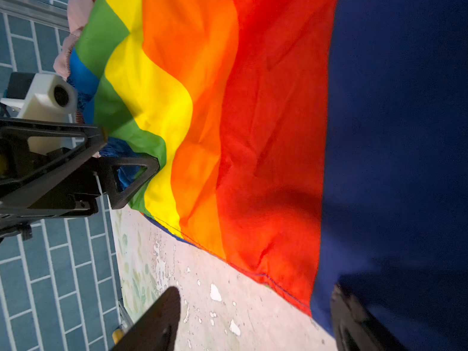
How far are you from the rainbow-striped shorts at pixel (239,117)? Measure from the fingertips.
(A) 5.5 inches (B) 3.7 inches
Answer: (B)
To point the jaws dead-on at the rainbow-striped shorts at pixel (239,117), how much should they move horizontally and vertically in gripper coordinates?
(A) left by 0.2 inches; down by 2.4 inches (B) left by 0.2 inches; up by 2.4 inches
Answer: (B)
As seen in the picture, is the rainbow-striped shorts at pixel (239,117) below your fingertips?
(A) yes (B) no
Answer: (B)
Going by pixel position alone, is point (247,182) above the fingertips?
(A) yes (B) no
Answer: (A)
